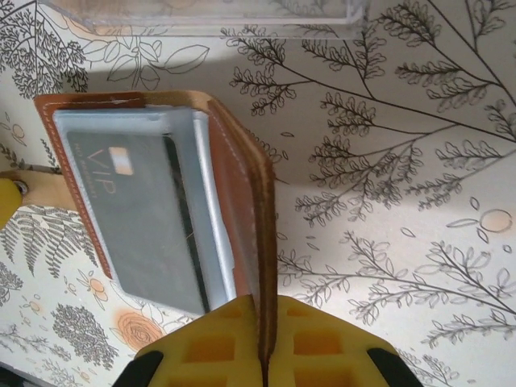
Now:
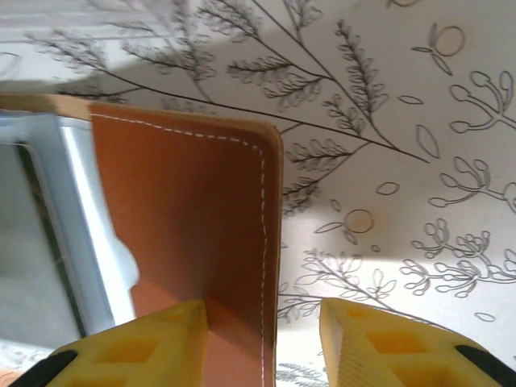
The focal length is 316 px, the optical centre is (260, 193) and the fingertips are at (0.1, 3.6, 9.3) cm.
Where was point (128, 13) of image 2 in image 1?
[316, 16]
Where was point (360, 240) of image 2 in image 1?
[492, 239]
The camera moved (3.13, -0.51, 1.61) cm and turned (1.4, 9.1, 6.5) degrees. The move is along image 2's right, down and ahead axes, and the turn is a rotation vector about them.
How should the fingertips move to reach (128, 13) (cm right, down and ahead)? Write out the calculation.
Match in image 1: (316, 16)
Lens distortion: small
Without the rotation = (316, 16) rotated by (-1.4, -9.1, -6.5) degrees = (246, 25)
Parallax in x = 246 - 128 = 118 px
Pixels from centre = 246 - 260 = -14 px
Depth = (focal length * move right - pixels from centre * move ahead) / parallax = (316 * 3.13 - (-14) * 1.61) / 118 = (989.08 - (-22.54)) / 118 = 1011.62 / 118 = 8.6 cm
Right of the camera = (x - centre x) * depth / focal length = (128 - 260) * 8.6 / 316 = -3.6 cm
Down from the camera = (y - centre y) * depth / focal length = (13 - 193) * 8.6 / 316 = -4.9 cm
From the fingertips = (right, down, depth) - fingertips = (-3.6, -4.9, 8.6) - (0.1, 3.6, 9.3) = (-3.7, -8.5, -0.7) cm
Between the fingers? no
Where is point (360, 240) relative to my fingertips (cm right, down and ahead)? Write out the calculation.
Match in image 1: (492, 239)
Lens distortion: small
Without the rotation = (492, 239) rotated by (-1.4, -9.1, -6.5) degrees = (426, 221)
Parallax in x = 426 - 360 = 66 px
Pixels from centre = 426 - 260 = 166 px
Depth = (focal length * move right - pixels from centre * move ahead) / parallax = (316 * 3.13 - 166 * 1.61) / 66 = (989.08 - 267.26) / 66 = 721.82 / 66 = 10.9 cm
Right of the camera = (x - centre x) * depth / focal length = (360 - 260) * 10.9 / 316 = 3.4 cm
Down from the camera = (y - centre y) * depth / focal length = (240 - 193) * 10.9 / 316 = 1.6 cm
From the fingertips = (right, down, depth) - fingertips = (3.4, 1.6, 10.9) - (0.1, 3.6, 9.3) = (3.3, -2.0, 1.6) cm
Between the fingers? no
